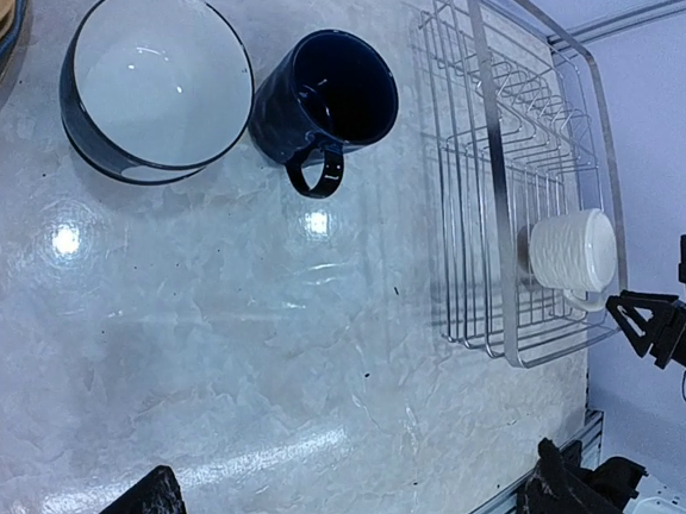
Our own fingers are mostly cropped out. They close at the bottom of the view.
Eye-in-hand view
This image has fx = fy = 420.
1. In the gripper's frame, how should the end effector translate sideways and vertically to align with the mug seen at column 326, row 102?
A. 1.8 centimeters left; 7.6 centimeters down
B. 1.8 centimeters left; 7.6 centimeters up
B.
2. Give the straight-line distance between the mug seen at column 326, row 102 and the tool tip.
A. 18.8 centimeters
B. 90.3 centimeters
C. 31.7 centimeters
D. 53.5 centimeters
C.
